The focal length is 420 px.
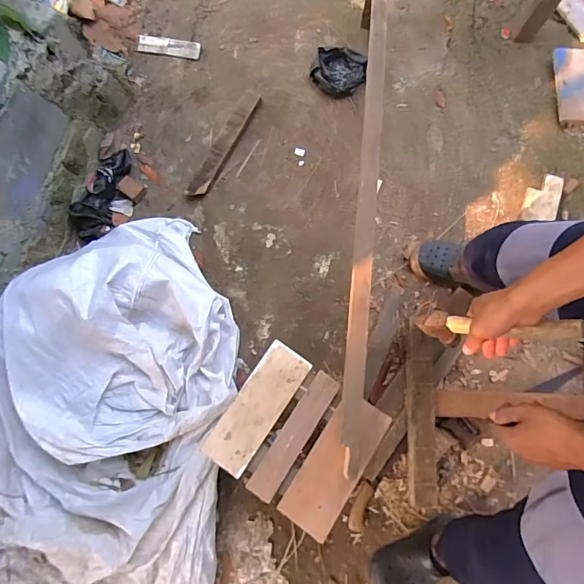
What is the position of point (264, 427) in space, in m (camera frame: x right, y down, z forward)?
(-0.059, 0.288, 0.914)

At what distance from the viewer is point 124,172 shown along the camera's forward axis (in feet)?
4.058

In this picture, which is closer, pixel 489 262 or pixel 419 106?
pixel 489 262

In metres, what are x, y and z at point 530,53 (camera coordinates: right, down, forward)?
(0.813, -0.812, 1.352)

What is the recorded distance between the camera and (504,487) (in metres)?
1.141

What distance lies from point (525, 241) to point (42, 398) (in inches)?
43.31

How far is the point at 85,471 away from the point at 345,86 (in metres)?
1.313

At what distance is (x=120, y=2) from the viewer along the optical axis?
4.194 ft

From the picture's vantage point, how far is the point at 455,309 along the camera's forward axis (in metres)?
1.155

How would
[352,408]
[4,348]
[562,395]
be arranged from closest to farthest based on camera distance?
[352,408]
[4,348]
[562,395]

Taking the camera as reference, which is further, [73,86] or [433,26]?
[433,26]

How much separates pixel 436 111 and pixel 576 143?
46.7cm

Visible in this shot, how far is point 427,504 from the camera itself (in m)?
1.030

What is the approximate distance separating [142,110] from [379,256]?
0.863m

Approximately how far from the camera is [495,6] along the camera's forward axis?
138.6 cm

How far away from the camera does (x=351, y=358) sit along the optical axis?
0.879 meters

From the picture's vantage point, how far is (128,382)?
1.097 meters

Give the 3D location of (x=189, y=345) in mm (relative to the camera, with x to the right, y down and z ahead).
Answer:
(-273, 140, 1123)

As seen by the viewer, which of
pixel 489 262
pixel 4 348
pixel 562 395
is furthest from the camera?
pixel 562 395

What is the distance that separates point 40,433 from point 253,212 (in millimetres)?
772

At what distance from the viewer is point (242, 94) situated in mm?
1246

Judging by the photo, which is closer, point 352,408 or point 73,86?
point 352,408

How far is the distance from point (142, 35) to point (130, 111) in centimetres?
26.3
